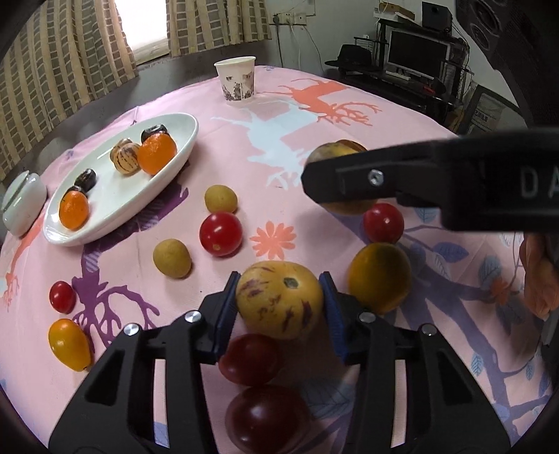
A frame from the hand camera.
If I'm looking through this camera, how far away is the spot at pixel 348,149 in cm?
Answer:
9.8 cm
Estimate the camera's range to the spot at pixel 133,102. Report lengths in cm.
Answer:
69.0 cm
What's the as-the-crow-flies distance from the spot at pixel 362,299 to the spot at pixel 133,102 in cm?
Answer:
108.5 cm
In this picture, how far from the camera is the spot at pixel 362,299 in cm?
Answer:
9.9 cm
Which is further off, the spot at pixel 226,313 or the spot at pixel 165,287?
Answer:
the spot at pixel 165,287
Could you estimate how far the spot at pixel 225,228 is from the camera in cm?
Answer:
13.7 cm
If I'm looking through this camera, how far away is the spot at pixel 338,343 in cm?
Answer:
7.2 cm
